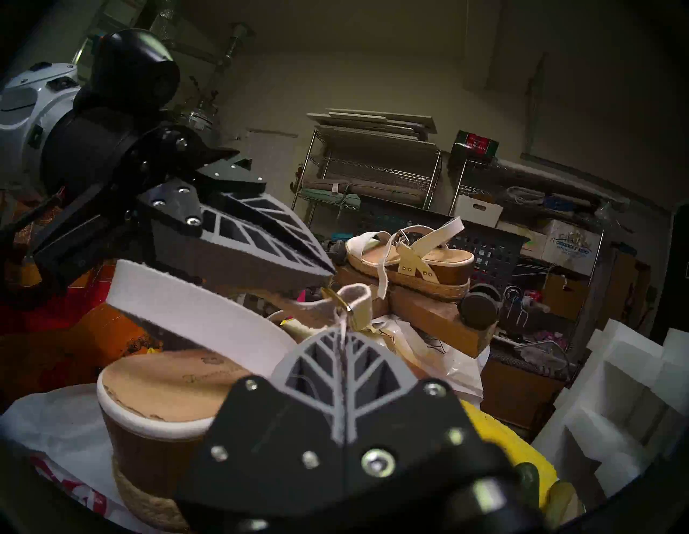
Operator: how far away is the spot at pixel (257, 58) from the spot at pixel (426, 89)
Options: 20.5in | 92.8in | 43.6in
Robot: 92.8in
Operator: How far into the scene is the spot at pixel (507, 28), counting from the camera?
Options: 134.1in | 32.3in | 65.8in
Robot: 65.8in
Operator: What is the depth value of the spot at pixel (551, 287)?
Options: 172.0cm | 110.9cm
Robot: 172.0cm
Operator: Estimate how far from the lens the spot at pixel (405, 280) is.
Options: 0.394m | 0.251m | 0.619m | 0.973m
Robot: 0.394m
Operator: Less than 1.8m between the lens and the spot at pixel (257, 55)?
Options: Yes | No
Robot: No
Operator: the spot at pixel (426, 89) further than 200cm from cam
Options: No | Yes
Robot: Yes
